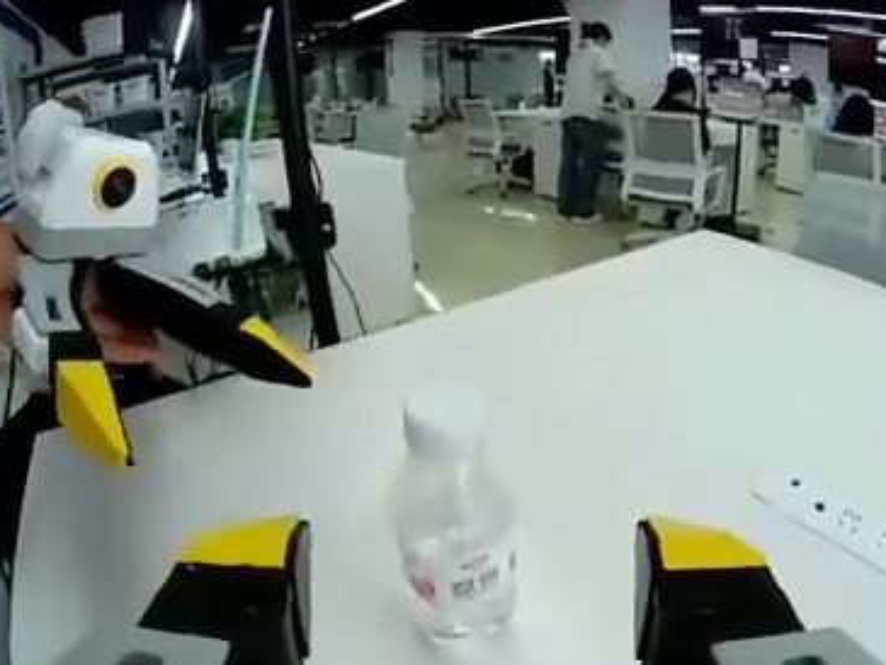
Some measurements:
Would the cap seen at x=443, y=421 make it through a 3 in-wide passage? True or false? true
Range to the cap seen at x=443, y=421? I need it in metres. approximately 0.189 m
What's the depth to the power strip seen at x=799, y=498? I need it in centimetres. approximately 31.9 cm
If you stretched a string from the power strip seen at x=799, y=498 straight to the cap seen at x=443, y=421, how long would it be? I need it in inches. approximately 12.9 in
